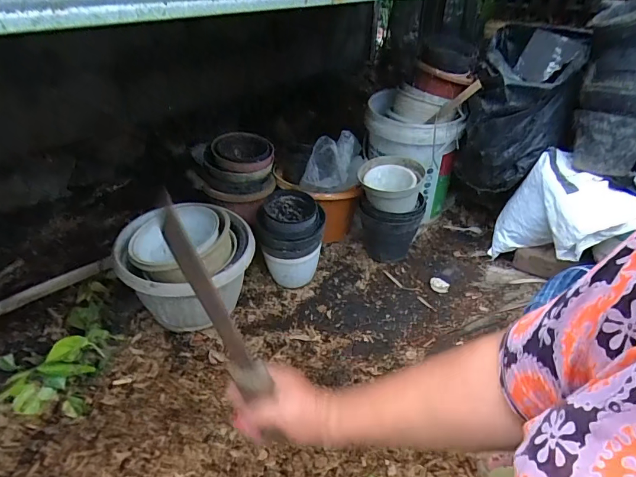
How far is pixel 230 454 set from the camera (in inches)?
23.55

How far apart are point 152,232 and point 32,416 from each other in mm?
394

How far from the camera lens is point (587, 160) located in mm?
948

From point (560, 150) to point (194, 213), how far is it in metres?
0.939

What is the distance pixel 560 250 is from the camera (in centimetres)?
94.9

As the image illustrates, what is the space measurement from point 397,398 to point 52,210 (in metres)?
1.206

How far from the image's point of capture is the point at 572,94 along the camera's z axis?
974mm

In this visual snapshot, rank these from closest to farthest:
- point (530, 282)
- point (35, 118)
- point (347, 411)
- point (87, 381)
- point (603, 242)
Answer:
point (347, 411) → point (87, 381) → point (603, 242) → point (530, 282) → point (35, 118)

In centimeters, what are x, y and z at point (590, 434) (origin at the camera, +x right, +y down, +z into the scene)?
(14.3, 10.3, 20.4)

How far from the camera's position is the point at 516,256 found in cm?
112.3

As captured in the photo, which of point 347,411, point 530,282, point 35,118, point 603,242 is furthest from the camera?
point 35,118

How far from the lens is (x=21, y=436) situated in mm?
730

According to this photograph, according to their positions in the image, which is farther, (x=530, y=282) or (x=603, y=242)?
(x=530, y=282)

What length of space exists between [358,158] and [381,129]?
0.371ft

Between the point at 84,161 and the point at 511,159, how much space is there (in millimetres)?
1242

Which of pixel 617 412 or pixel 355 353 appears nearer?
pixel 617 412

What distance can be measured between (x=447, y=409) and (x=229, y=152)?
0.817 m

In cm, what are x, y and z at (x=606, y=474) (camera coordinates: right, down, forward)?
(14.0, 11.5, 18.9)

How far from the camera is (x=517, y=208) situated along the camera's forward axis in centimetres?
107.5

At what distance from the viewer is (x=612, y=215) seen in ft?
2.857

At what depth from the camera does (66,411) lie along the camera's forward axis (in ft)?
2.460

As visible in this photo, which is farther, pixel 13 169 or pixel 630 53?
pixel 13 169

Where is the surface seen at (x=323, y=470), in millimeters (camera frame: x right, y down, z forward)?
(11, 354, 623)
